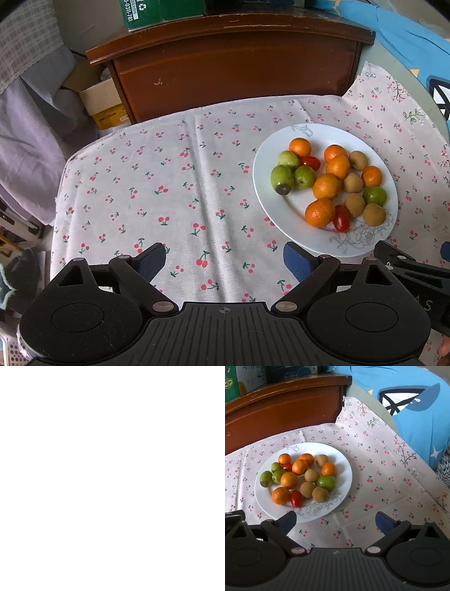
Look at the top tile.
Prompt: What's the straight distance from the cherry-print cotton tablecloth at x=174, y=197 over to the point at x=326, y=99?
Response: 33.3 centimetres

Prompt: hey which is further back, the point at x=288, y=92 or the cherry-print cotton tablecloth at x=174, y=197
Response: the point at x=288, y=92

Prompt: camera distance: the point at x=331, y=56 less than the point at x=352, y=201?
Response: no

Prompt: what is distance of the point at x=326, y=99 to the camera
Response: 34.4 centimetres

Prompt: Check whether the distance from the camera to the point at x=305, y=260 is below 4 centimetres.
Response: no

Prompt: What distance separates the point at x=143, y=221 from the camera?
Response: 23.9 centimetres

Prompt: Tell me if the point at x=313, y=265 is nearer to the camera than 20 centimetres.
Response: yes

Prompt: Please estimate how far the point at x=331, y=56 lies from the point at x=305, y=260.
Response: 37.2 centimetres

